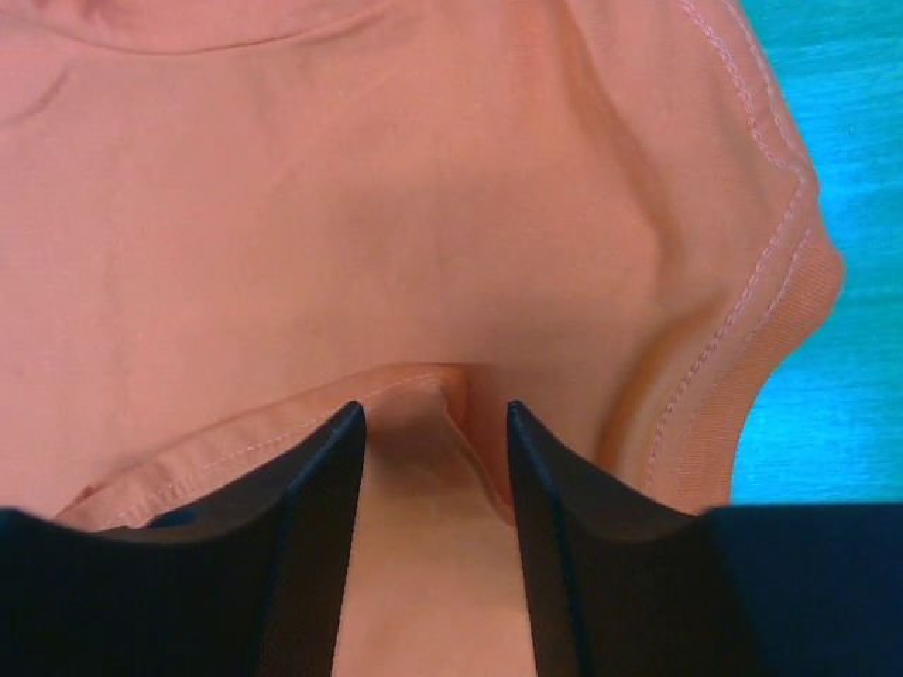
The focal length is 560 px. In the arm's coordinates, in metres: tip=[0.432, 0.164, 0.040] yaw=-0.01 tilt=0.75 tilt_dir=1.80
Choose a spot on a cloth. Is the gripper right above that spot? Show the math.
Cloth: pixel (543, 203)
Where the gripper would land: (443, 403)
Offset right in the picture: about 0.027 m
Offset up in the picture: about 0.056 m
Picture right, in the arm's axes = (cos(yaw), sin(yaw)) = (cos(-0.01), sin(-0.01)) = (1.000, -0.010)
Picture up, in the arm's axes = (-sin(yaw), cos(yaw)) = (0.010, 1.000)
Move = offset right * picture right + offset up * picture up = 0.027 * (1.000, -0.010) + 0.056 * (0.010, 1.000) = (0.028, 0.056) m
Goal = tip + move = (0.432, 0.164) + (0.028, 0.056) = (0.460, 0.220) m
Distance to move = sqrt(0.028^2 + 0.056^2) = 0.063 m
Lined up (within 0.02 m)? 0.063 >= 0.02, so no
